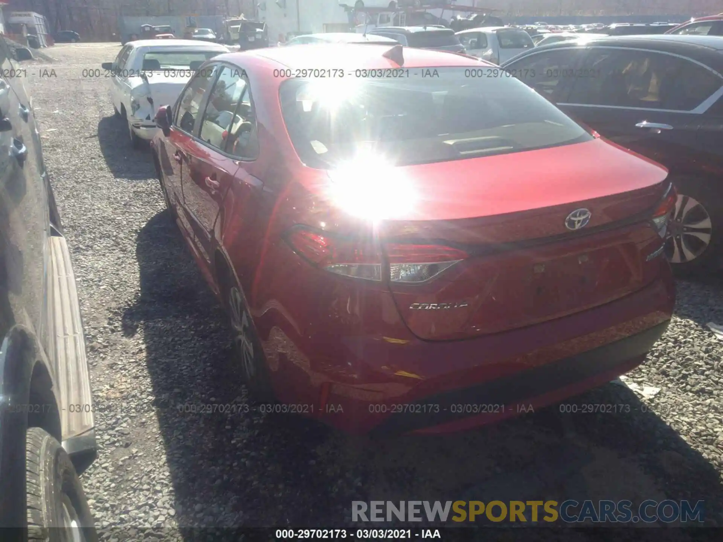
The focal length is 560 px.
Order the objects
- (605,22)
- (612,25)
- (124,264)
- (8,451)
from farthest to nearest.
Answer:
1. (605,22)
2. (612,25)
3. (124,264)
4. (8,451)

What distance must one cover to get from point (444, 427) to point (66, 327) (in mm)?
1768

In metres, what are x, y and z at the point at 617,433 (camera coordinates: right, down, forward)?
(1.22, 0.77, 2.66)

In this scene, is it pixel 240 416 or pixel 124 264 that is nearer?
pixel 240 416

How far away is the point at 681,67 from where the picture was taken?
4016 millimetres

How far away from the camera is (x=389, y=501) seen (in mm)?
2346

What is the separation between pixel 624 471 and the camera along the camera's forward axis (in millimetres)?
2441

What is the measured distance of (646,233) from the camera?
2.23 metres

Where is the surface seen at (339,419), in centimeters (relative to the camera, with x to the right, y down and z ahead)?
(-8, 56, 210)

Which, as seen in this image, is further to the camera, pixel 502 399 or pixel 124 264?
pixel 124 264

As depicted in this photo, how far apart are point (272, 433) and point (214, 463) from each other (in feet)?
1.00

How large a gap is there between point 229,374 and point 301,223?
142 centimetres

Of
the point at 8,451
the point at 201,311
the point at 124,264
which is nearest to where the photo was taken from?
the point at 8,451

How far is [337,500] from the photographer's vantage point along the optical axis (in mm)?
2338

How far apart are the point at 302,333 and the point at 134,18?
171 ft

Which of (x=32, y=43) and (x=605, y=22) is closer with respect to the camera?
(x=32, y=43)

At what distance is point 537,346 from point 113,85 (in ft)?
34.3

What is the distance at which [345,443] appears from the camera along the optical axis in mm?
2648

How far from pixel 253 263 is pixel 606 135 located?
10.8 feet

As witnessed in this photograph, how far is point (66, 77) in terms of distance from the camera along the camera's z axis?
1950cm

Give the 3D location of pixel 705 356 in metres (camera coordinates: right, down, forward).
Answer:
(1.99, 0.49, 3.22)

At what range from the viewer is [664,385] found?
2979mm

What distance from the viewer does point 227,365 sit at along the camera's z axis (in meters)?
3.24
